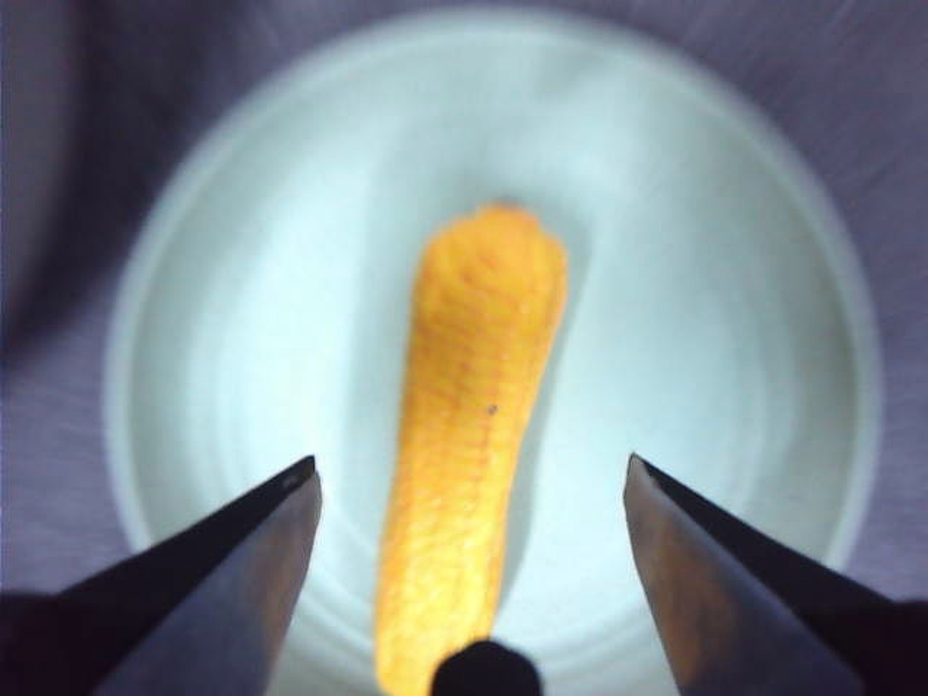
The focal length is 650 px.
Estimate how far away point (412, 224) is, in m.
0.188
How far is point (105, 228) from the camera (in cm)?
19.0
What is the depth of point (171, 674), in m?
0.078
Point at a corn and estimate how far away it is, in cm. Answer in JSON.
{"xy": [490, 283], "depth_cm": 15.4}
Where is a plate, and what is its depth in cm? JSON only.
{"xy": [717, 347], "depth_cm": 19.3}
